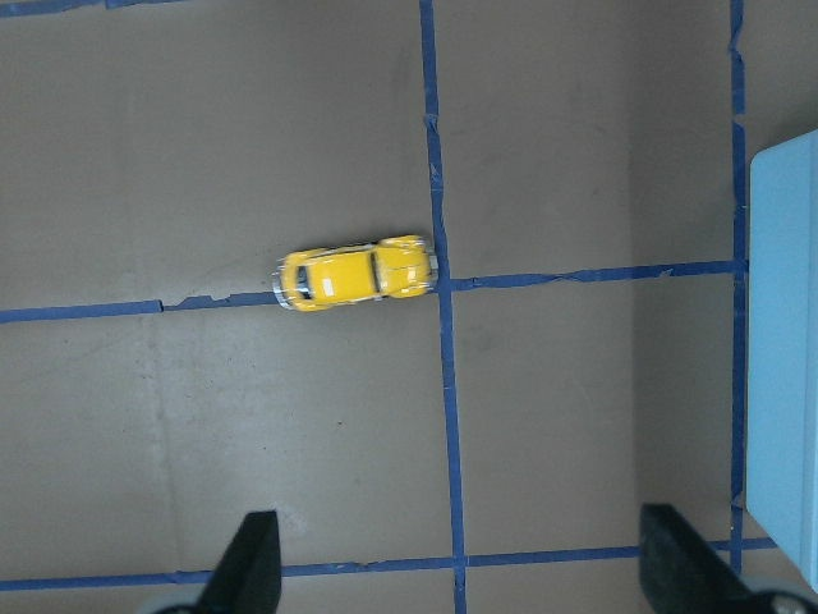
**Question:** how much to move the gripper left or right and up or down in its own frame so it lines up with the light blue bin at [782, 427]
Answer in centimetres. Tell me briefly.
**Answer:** Move 26.2 centimeters to the right and 6.2 centimeters down.

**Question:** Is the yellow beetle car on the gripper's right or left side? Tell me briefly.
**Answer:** left

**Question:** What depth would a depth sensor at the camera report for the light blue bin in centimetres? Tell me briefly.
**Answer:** Its depth is about 43.8 centimeters.

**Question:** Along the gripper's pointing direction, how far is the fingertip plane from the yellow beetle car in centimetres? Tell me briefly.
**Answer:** Estimated 30.5 centimeters.

